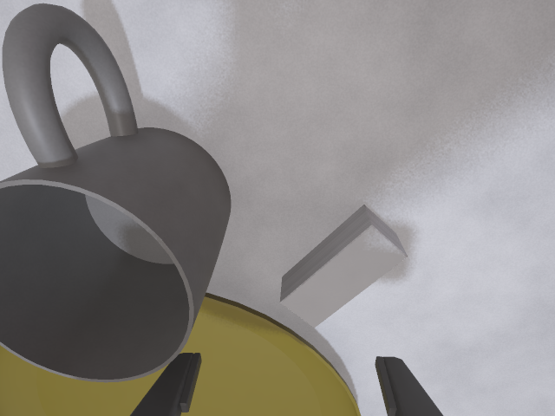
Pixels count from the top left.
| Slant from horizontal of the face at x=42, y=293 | 89 degrees |
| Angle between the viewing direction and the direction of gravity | 26 degrees |
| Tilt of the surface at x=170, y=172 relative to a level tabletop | 88 degrees |
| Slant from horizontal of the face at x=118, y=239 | 1 degree |
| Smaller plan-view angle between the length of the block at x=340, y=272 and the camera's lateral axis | 49 degrees |
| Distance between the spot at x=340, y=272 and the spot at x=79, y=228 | 116 millimeters |
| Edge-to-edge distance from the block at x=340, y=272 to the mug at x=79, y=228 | 36 millimeters |
